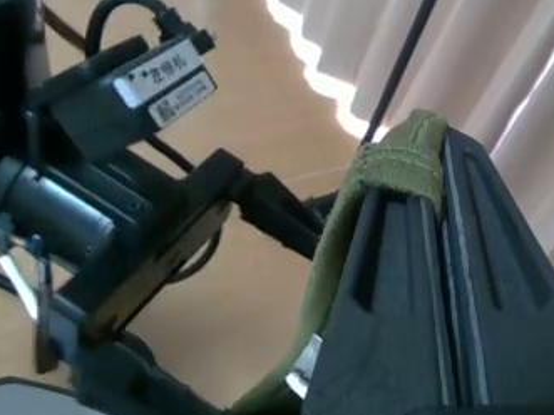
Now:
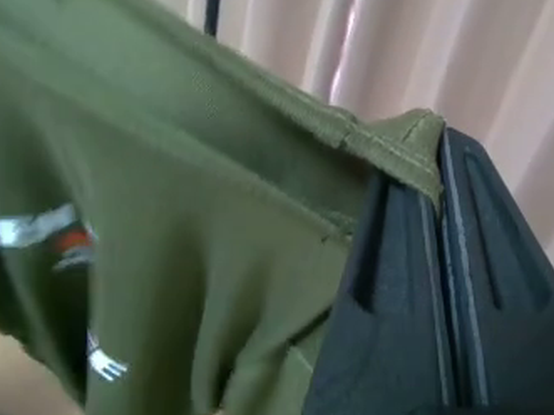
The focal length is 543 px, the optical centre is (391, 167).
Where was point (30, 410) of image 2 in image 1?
[168, 342]
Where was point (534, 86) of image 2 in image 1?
out of view
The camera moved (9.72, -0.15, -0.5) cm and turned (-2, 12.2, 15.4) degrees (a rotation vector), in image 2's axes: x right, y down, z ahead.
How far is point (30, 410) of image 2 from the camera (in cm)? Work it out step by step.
Same point in image 1: (168, 342)
Lens distortion: too large to triangulate
Estimated depth: about 86.1 cm
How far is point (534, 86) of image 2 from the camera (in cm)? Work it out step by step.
Same point in image 1: out of view, so can't triangulate
Estimated depth: about 80.7 cm
